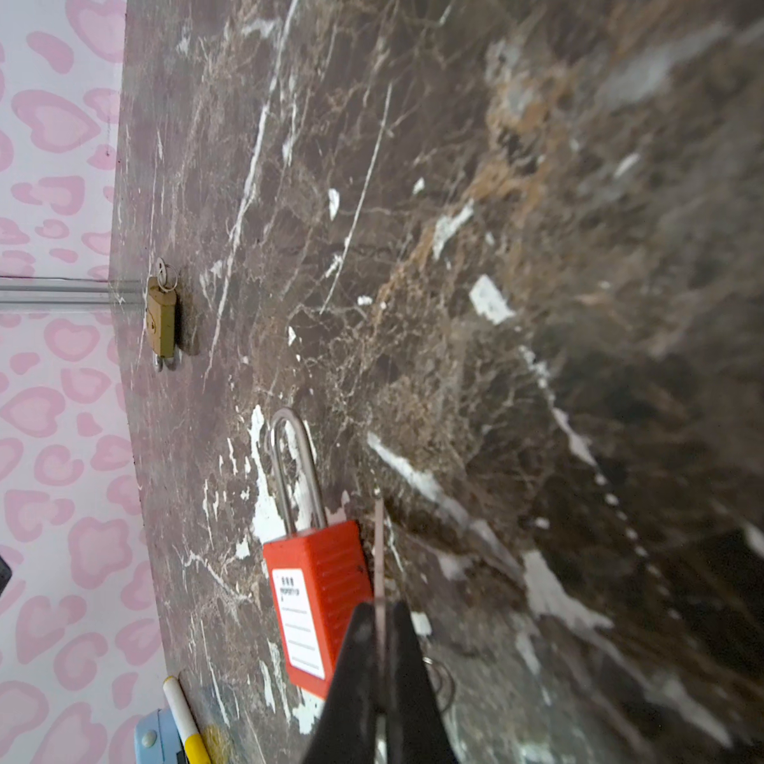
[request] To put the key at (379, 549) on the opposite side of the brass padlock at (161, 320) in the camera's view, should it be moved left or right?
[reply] left
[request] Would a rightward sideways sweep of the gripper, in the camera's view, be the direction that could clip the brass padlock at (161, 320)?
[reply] no
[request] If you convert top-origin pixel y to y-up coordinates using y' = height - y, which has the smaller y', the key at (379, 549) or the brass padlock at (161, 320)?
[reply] the key
